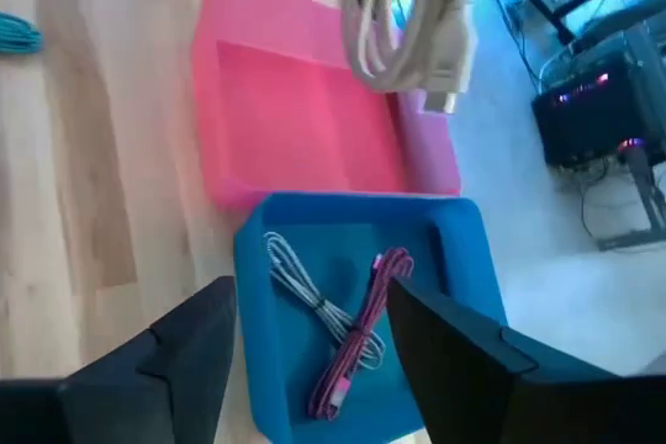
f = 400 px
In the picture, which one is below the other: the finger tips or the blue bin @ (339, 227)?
the finger tips
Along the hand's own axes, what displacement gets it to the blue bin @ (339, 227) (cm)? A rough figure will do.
5 cm to the right, 9 cm down and 27 cm forward
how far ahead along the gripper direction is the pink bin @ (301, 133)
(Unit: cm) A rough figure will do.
32 cm
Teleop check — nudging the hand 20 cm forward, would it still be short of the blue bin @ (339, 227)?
yes
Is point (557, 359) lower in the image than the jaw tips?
yes
